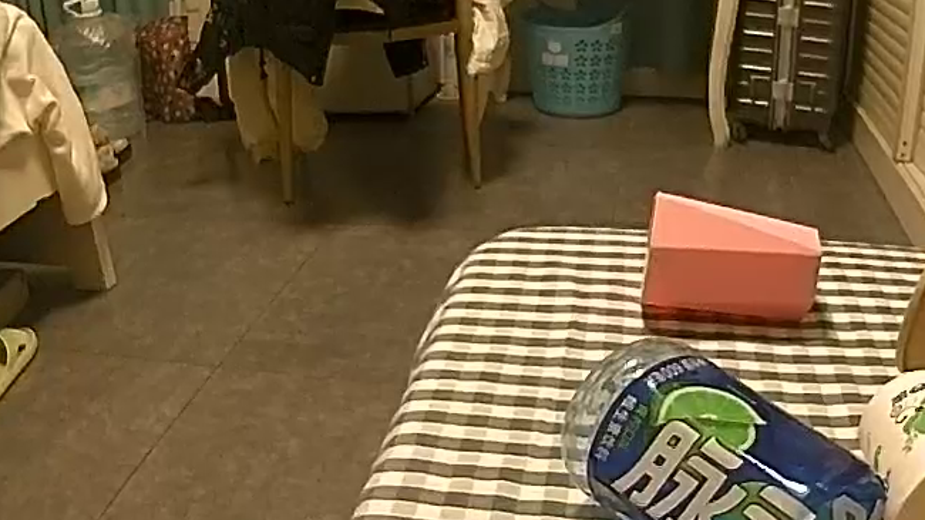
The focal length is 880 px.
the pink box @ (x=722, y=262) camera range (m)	0.460
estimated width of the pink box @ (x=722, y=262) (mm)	57
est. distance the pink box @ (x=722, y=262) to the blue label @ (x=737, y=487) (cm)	21.0
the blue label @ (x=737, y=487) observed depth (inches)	10.6
